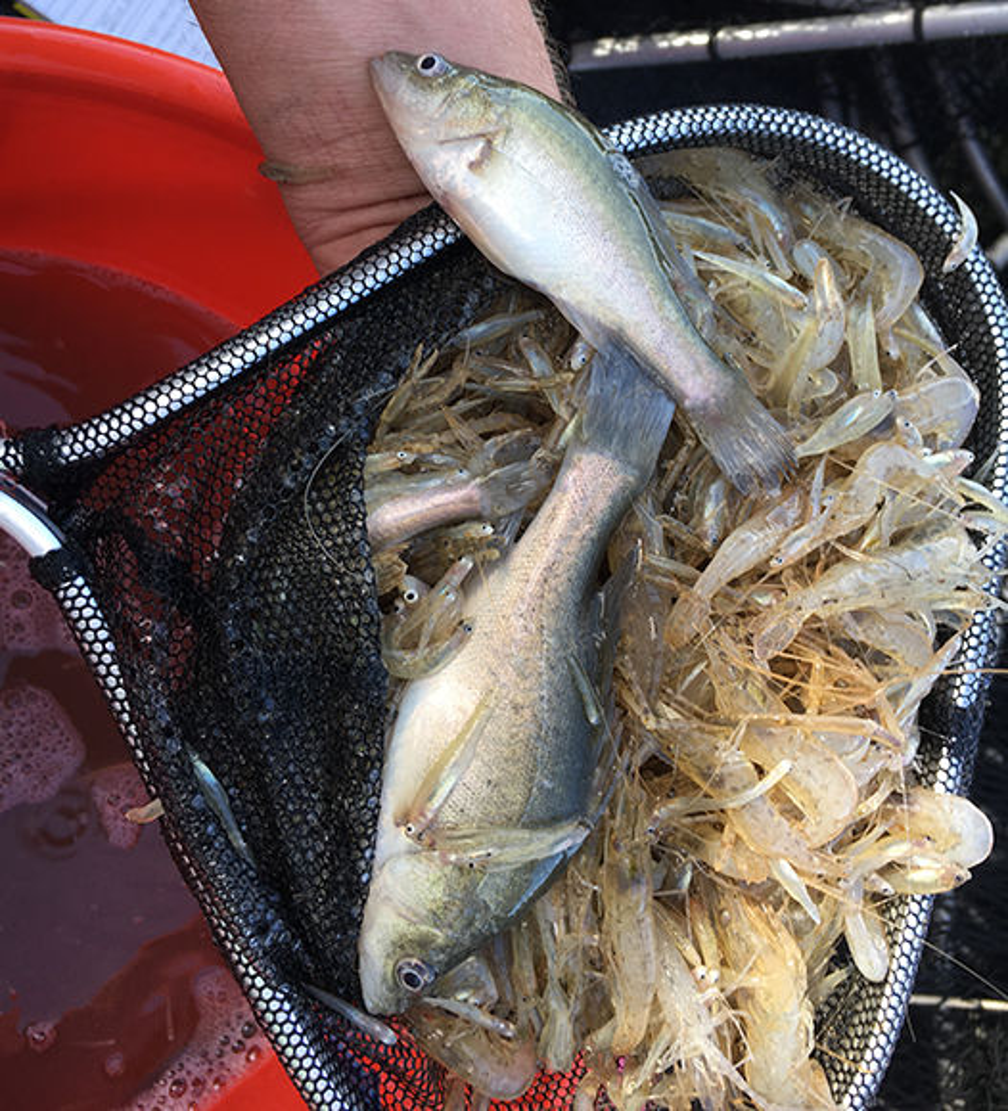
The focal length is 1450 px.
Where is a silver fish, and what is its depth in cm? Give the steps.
Pixel: (504, 717)
Edge pixels: (395, 1010), (637, 372)
Apparent size = sqrt((637 - 395)^2 + (1010 - 372)^2) = 682 px
True size: about 14.5 cm
Depth = focal length * true size / apparent size = 1450 * 14.5 / 682 = 30.8 cm
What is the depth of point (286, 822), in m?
0.32
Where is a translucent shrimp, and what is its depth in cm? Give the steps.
Pixel: (629, 920)
Edge pixels: (625, 786), (631, 1050)
Apparent size = sqrt((631 - 625)^2 + (1050 - 786)^2) = 264 px
True size: about 6.1 cm
Depth = focal length * true size / apparent size = 1450 * 6.1 / 264 = 33.5 cm
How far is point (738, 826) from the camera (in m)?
0.33
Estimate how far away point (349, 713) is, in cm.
30.8
